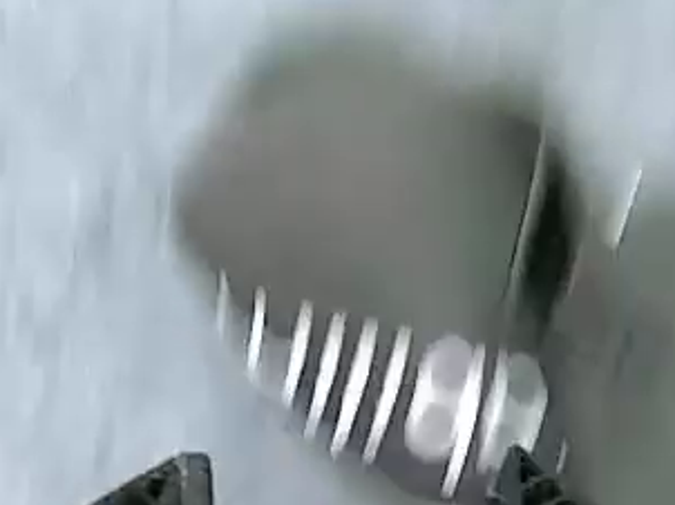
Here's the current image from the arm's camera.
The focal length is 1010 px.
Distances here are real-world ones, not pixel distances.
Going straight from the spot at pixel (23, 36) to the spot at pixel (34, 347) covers 2.4 inches.
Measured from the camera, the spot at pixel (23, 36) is 7.8 inches away.
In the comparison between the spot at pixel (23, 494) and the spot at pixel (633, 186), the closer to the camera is the spot at pixel (23, 494).
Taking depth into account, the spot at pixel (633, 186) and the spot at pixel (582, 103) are 0.9 inches apart.
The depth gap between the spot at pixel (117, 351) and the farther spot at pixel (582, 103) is 1.8 inches.
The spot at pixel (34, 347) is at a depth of 7.5 inches.
